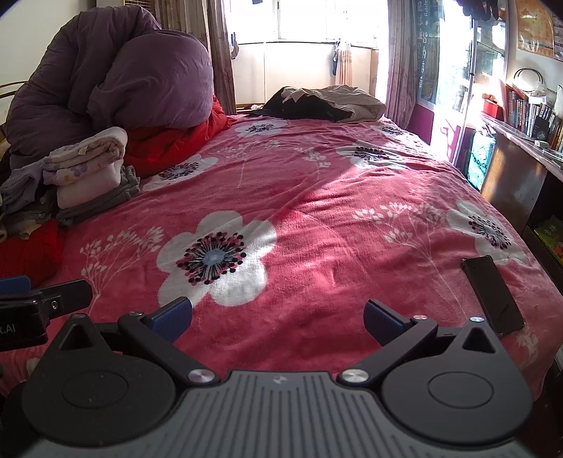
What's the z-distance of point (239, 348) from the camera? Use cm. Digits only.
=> 32
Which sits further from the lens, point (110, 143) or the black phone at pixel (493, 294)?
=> point (110, 143)
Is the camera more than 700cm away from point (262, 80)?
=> no
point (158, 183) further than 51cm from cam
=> yes
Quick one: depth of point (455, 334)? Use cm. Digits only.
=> 7
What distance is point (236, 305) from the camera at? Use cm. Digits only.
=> 37
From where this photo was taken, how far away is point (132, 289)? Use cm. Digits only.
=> 38
